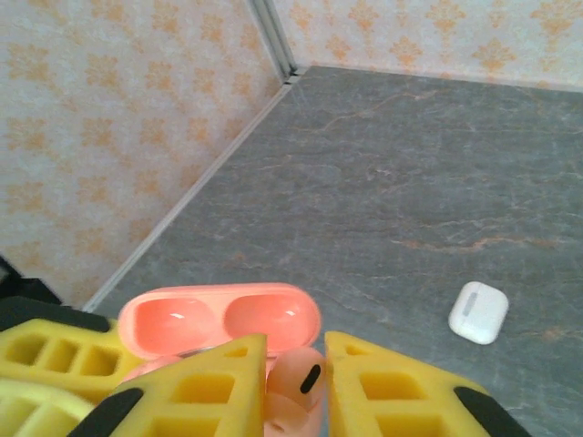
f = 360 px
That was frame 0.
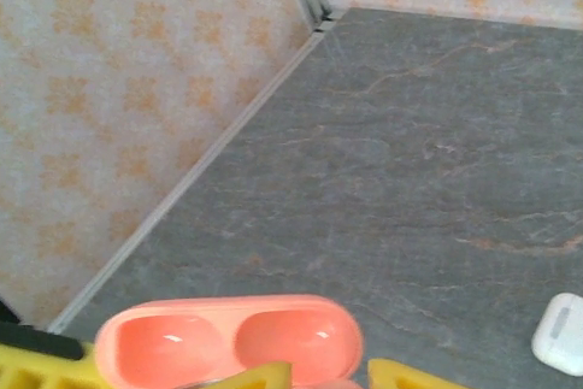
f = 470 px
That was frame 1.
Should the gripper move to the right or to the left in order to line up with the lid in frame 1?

left

